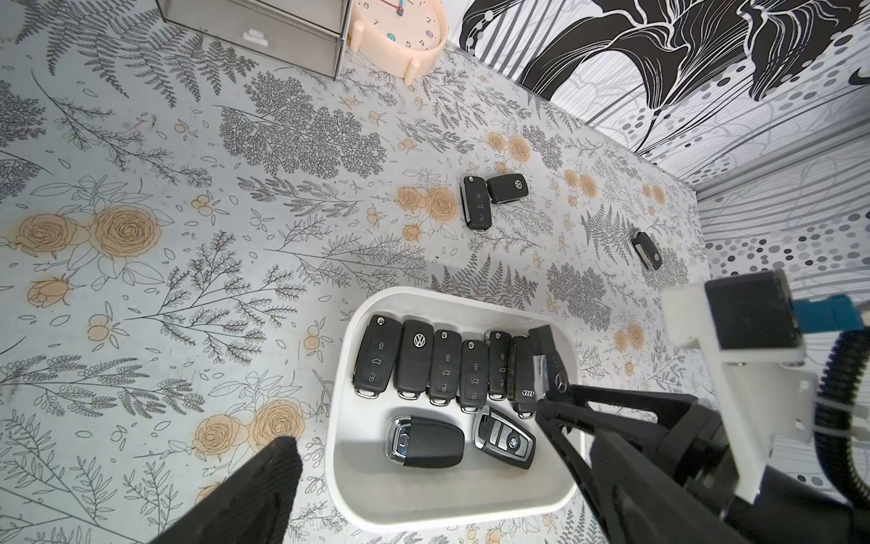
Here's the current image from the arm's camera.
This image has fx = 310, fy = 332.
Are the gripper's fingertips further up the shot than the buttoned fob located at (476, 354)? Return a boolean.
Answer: False.
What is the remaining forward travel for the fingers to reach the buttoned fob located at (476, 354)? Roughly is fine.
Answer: The buttoned fob located at (476, 354): 19 centimetres.
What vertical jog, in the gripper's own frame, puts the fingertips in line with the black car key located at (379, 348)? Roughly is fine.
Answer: The up/down move of the end effector in its own frame that lines it up with the black car key located at (379, 348) is 10 centimetres down.
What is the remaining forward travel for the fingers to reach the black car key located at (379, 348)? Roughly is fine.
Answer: The black car key located at (379, 348): 16 centimetres.
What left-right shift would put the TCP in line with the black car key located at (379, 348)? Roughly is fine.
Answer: Roughly 6 centimetres left for the black car key located at (379, 348).
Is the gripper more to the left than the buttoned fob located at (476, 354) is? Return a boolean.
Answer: true
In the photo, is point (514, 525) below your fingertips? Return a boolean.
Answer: True.
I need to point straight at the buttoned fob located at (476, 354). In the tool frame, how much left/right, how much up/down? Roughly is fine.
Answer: Aligning the claw with the buttoned fob located at (476, 354) in the end effector's frame takes 4 centimetres right and 13 centimetres down.
